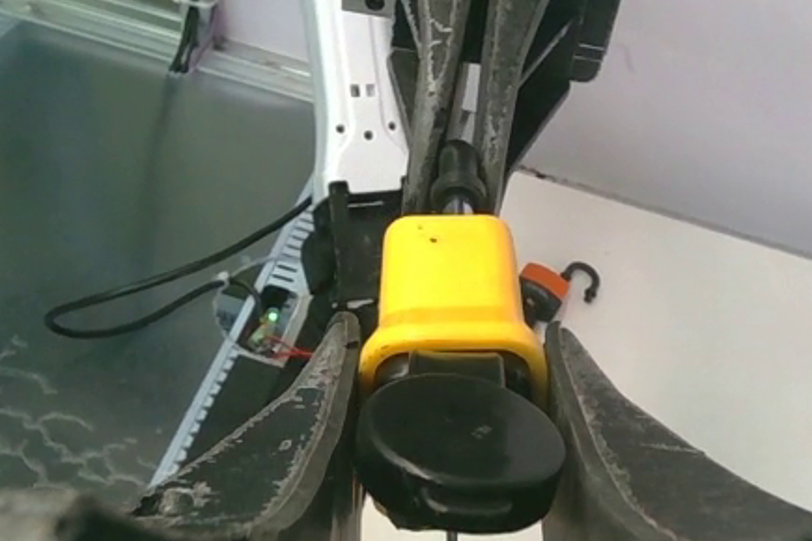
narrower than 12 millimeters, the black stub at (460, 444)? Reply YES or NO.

NO

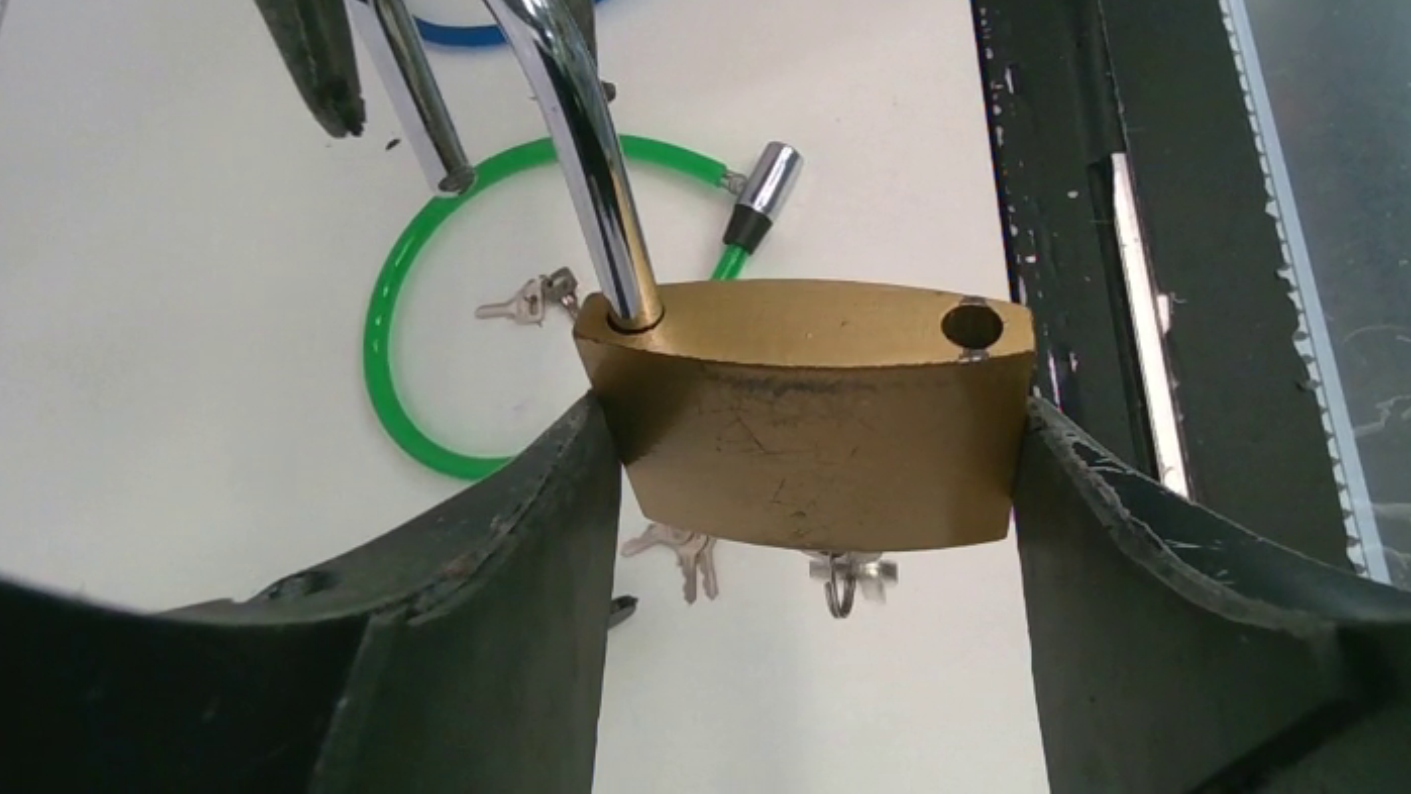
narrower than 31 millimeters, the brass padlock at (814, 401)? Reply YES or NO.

NO

